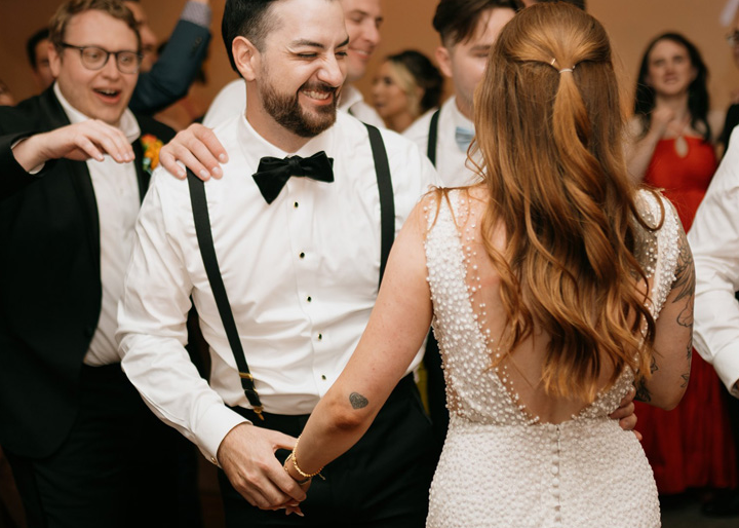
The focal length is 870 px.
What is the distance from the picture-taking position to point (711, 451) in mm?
3457

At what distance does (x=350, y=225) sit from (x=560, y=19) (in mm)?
637

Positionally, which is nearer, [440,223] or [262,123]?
[440,223]

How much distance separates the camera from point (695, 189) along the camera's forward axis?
3.58 m

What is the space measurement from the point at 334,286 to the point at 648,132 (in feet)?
7.22

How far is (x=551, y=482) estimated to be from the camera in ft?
4.36

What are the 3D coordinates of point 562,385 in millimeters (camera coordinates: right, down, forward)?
(284, 179, 1268)

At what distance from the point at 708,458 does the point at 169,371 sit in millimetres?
2594

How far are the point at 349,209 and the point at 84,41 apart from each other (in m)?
0.88

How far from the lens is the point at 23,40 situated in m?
6.89

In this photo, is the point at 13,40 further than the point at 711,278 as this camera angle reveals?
Yes

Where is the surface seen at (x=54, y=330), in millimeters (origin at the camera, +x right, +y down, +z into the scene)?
(-738, 156, 2031)

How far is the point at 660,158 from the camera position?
362cm

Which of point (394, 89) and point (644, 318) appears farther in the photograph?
point (394, 89)

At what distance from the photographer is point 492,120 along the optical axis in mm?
1270

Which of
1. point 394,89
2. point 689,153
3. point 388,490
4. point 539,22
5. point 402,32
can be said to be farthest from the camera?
point 402,32

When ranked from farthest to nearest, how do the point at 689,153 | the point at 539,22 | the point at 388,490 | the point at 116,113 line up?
1. the point at 689,153
2. the point at 116,113
3. the point at 388,490
4. the point at 539,22

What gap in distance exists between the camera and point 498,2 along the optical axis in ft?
7.96

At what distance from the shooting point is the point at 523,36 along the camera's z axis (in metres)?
1.26

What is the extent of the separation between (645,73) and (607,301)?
10.2 ft

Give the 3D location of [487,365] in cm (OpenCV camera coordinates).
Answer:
(18, 15, 132)

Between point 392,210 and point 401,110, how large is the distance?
3.34 metres

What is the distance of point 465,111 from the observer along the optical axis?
261 cm
